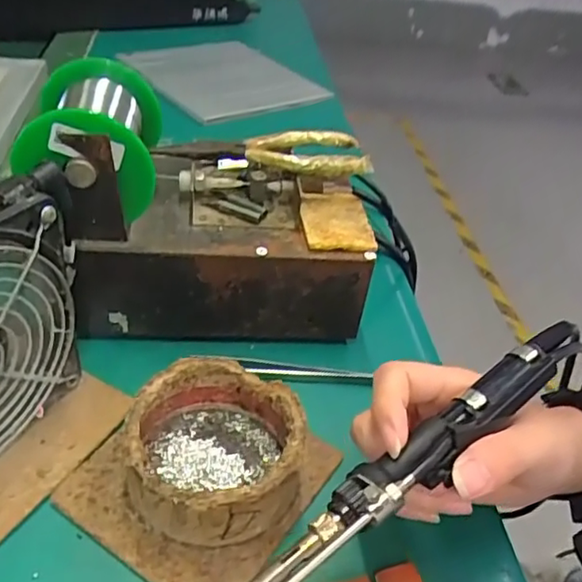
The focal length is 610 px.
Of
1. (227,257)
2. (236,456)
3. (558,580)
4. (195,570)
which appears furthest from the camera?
(558,580)

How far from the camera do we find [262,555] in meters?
0.279

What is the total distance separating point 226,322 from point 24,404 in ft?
0.403

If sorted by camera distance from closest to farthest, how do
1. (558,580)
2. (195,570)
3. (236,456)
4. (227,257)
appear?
(195,570) < (236,456) < (227,257) < (558,580)

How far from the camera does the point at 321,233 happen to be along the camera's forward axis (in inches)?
14.12

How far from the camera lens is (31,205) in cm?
26.0

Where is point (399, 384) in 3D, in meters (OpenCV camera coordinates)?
(0.047, 0.041, 0.266)

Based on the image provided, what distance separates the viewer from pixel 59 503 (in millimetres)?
287

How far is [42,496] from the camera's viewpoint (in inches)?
11.34

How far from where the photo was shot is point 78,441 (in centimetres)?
31.2

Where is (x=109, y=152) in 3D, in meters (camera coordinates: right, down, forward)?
(-0.089, -0.068, 0.302)

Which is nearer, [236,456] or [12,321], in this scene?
[12,321]

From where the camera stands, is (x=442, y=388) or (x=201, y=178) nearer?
(x=442, y=388)

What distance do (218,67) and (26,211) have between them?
0.637 meters

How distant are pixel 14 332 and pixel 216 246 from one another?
11.6cm

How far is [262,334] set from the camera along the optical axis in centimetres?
38.3

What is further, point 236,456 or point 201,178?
point 201,178

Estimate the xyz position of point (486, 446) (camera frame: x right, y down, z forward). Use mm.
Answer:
(80, 63, 251)

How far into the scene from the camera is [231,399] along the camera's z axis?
332 mm

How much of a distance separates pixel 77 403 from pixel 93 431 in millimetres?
21

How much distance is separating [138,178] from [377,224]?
0.220 metres

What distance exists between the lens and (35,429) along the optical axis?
1.026ft

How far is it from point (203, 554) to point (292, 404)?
78 mm
